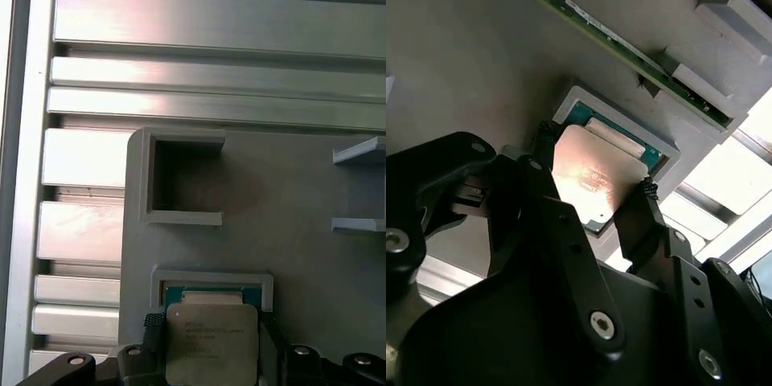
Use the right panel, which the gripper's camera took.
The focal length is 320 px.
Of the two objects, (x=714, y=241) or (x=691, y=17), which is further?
(x=714, y=241)

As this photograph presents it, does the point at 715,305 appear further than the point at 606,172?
No

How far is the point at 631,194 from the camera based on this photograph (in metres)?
0.150

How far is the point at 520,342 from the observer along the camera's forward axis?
6.1 cm

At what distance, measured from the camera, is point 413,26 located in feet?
0.408

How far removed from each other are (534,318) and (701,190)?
0.453ft

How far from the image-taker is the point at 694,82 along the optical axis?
11.5 centimetres

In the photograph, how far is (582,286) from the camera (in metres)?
0.069

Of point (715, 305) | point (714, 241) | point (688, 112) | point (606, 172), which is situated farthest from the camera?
point (714, 241)

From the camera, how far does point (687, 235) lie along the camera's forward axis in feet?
0.640

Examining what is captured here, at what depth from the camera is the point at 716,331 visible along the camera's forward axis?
78mm

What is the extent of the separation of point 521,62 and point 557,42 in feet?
0.057

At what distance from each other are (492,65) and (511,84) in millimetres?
11

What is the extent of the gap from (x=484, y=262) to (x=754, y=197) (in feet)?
0.533

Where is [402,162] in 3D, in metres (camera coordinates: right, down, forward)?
(-0.047, -0.008, 0.083)

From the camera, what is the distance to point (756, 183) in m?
0.175

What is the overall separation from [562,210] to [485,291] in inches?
1.30

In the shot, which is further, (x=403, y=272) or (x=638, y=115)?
(x=638, y=115)

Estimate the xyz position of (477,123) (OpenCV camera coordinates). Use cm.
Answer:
(-4.7, -3.2, 14.7)

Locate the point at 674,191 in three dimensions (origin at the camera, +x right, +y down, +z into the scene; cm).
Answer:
(5.2, -0.1, 17.7)

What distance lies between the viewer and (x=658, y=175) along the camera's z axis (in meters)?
0.149

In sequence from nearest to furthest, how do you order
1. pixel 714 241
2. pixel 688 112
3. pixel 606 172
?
1. pixel 688 112
2. pixel 606 172
3. pixel 714 241
